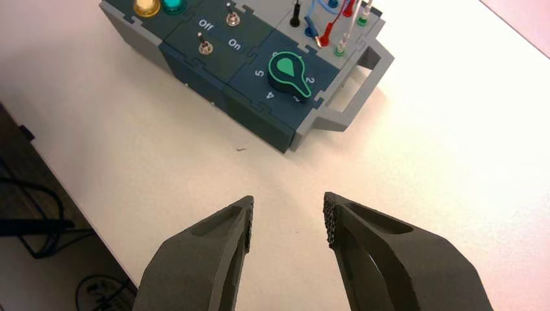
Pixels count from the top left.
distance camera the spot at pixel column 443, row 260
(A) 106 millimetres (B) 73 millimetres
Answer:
(B) 73 millimetres
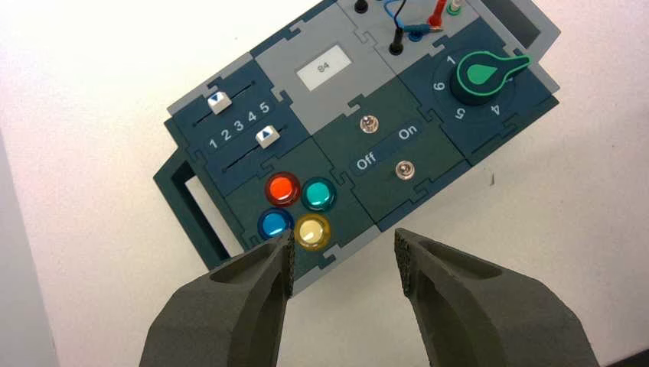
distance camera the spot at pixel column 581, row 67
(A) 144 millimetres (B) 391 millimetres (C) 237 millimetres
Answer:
(B) 391 millimetres
